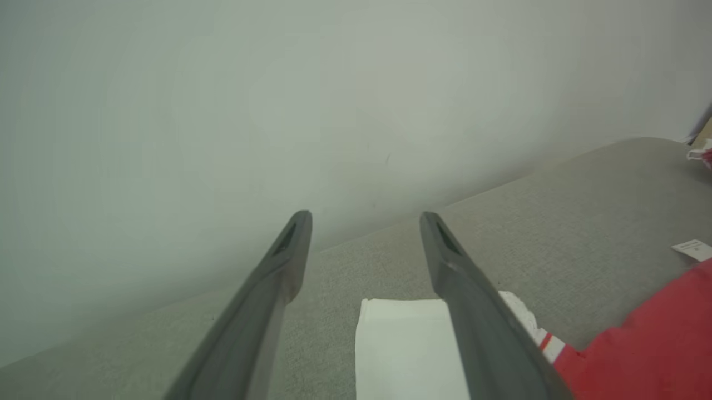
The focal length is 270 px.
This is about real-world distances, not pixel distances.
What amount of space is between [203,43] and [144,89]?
0.076 meters

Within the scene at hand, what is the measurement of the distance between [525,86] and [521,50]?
6.9 centimetres

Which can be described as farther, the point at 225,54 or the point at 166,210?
the point at 166,210

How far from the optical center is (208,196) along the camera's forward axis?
35.3 cm

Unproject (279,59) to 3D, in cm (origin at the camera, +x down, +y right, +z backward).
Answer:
(-17.3, -8.7, -30.1)

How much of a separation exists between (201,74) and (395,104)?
9.90 inches

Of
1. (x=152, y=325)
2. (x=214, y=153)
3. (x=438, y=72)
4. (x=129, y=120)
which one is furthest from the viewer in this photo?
(x=438, y=72)

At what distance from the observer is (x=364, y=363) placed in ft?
0.638

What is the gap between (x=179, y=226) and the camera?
35.8cm

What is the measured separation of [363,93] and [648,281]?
372mm

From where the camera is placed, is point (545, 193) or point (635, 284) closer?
point (635, 284)

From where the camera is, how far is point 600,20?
0.458 metres

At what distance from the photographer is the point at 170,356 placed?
202 millimetres

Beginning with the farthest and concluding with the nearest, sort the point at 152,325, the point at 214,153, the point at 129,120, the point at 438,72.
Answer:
the point at 438,72 → the point at 214,153 → the point at 129,120 → the point at 152,325

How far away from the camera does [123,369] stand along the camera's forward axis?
0.196 meters

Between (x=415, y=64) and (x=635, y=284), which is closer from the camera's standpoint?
(x=635, y=284)

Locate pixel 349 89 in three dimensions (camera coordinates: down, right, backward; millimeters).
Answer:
(-162, -9, -353)

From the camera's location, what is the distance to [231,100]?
0.304 meters

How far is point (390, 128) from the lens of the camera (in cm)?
41.1

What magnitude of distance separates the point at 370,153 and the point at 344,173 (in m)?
0.052

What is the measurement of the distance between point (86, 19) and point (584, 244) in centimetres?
52.9

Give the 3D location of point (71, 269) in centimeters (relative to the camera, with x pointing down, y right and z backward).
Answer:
(7.6, -36.8, -32.6)

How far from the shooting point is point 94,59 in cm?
23.5
